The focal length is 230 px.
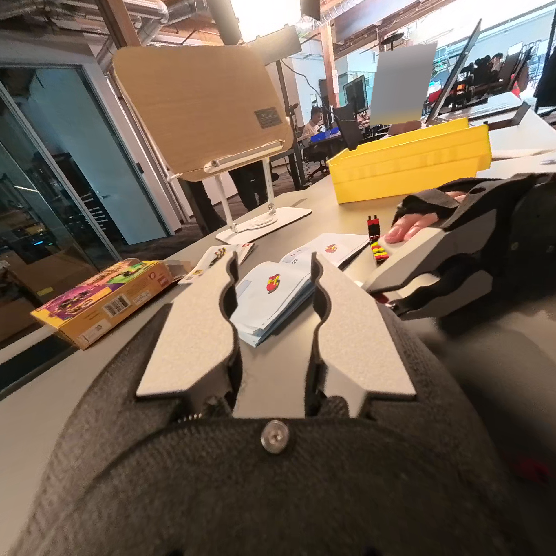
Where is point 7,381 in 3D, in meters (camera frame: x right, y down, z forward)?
(-0.345, 0.132, 0.298)

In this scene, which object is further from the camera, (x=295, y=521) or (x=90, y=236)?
(x=90, y=236)

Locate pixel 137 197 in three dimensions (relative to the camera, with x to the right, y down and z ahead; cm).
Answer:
(-234.3, -133.9, 388.8)

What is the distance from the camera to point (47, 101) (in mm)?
3289

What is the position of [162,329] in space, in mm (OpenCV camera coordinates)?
(-40, 18, 81)

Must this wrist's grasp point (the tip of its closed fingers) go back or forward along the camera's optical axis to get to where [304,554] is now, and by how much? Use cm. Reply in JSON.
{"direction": "back", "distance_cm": 11.6}

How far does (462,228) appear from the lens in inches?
5.93

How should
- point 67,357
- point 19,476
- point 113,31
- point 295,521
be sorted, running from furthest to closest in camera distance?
point 113,31 > point 67,357 > point 19,476 > point 295,521

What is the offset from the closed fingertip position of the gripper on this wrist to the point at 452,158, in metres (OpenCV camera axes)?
(0.327, -0.208, 0.284)

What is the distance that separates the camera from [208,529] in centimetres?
3.9

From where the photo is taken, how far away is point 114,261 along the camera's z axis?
3652mm

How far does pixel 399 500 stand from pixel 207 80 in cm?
64.5

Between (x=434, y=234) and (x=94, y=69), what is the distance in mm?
4773

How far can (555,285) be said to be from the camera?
8.03 inches

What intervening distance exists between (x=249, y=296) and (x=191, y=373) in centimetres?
23.2

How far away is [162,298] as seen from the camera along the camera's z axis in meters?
0.39

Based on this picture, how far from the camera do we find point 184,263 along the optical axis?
0.44m

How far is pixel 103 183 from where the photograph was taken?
151.29 inches

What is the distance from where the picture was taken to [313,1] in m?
0.72

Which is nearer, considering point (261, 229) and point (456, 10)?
point (261, 229)

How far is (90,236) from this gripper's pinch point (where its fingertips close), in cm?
467.7

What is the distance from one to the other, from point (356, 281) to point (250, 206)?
10.096ft

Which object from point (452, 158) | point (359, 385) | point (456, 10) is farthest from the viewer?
point (456, 10)

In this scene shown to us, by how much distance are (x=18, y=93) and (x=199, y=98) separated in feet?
15.68

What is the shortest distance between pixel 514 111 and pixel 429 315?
1684 millimetres

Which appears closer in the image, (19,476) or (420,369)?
(420,369)

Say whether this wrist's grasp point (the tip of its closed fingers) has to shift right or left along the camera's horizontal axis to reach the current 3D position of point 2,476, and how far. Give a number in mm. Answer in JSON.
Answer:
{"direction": "left", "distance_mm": 221}
